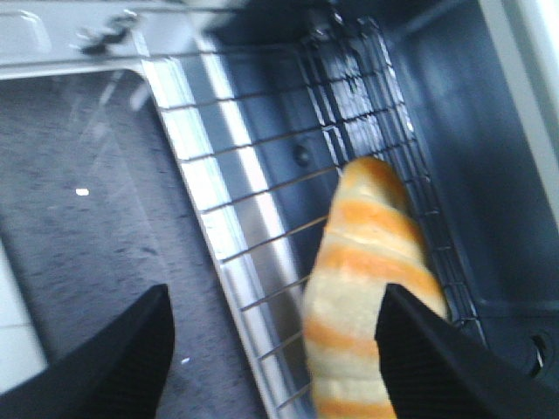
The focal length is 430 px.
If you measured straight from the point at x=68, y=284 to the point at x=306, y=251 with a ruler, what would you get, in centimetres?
Approximately 13.6 centimetres.
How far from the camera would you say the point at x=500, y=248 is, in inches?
13.5 inches.
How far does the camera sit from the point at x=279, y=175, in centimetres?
28.0 centimetres, roughly.
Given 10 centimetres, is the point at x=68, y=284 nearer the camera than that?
no
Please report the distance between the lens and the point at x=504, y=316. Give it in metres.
Close to 0.352 metres.
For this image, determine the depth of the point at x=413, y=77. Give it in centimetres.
Roughly 34.0 centimetres.
